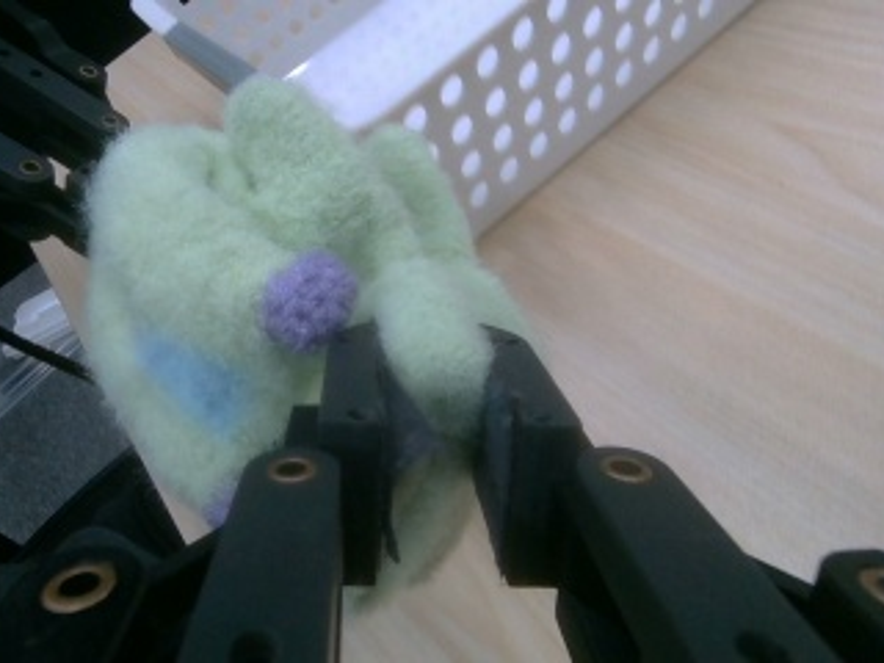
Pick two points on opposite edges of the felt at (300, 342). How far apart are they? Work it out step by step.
True size ~ 6.9 cm
Edges: (130, 435), (470, 250)
Apparent size = sqrt((470 - 130)**2 + (435 - 250)**2) = 387 px
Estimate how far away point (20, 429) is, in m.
1.224
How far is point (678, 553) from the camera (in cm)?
5.5
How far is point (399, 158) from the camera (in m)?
0.119
